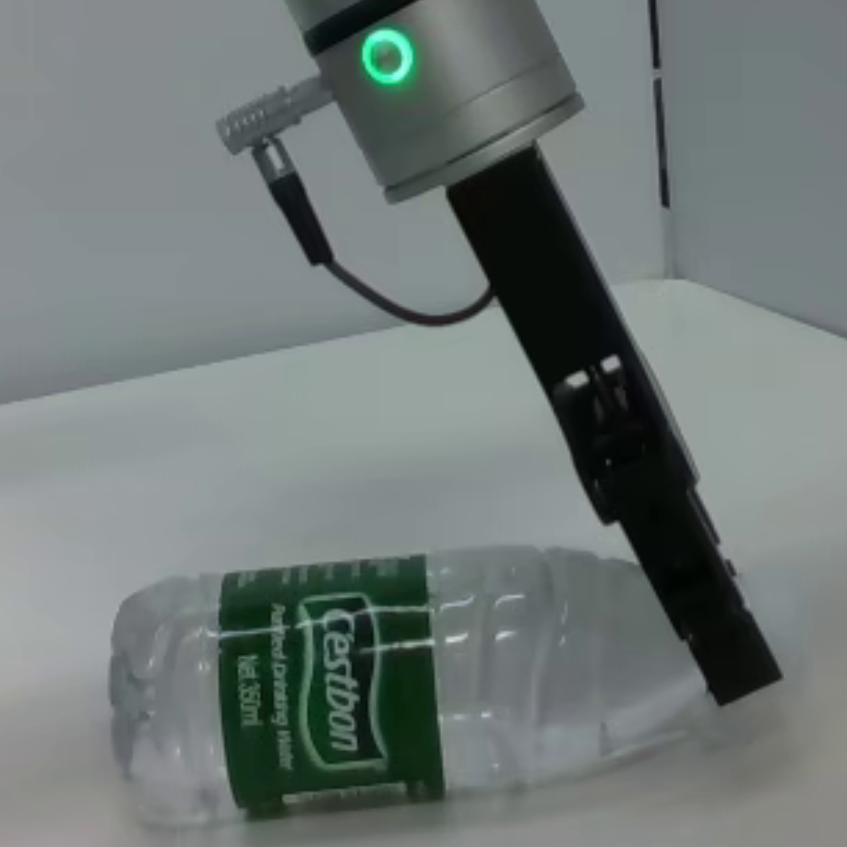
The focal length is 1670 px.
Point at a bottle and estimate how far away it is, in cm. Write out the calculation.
Position in the image: (488, 671)
Edge pixels: (397, 559), (420, 796)
Size in the image = sqrt((420 - 397)**2 + (796 - 559)**2) = 238 px
True size ~ 5.9 cm
Distance = focal length * true size / size in the image = 1670 * 5.9 / 238 = 41.4 cm
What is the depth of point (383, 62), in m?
0.359
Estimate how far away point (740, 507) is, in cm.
61.0
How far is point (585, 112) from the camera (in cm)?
91.5
